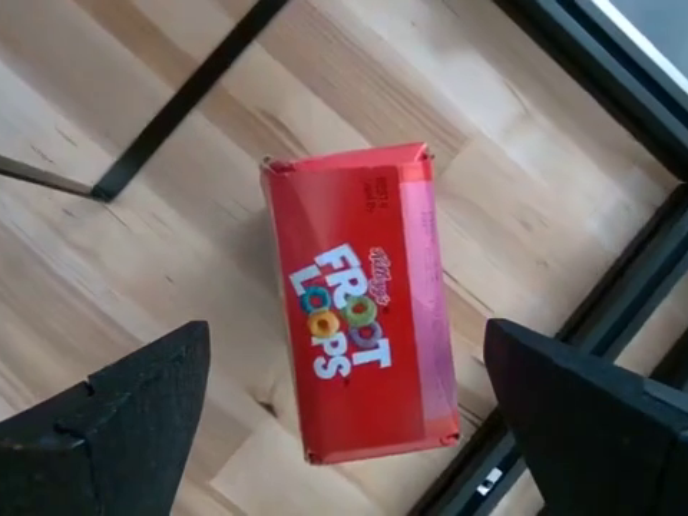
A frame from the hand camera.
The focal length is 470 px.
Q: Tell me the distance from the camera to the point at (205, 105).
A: roughly 21.9 centimetres
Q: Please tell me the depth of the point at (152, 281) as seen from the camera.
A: roughly 21.7 centimetres
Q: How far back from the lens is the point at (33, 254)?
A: roughly 20.8 centimetres
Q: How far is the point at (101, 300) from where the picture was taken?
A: roughly 21.3 centimetres
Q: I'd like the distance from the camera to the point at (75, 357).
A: roughly 21.2 centimetres
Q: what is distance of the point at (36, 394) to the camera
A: roughly 20.9 centimetres
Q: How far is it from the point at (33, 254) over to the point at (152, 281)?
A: roughly 5.7 centimetres
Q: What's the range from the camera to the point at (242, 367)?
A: roughly 22.5 centimetres
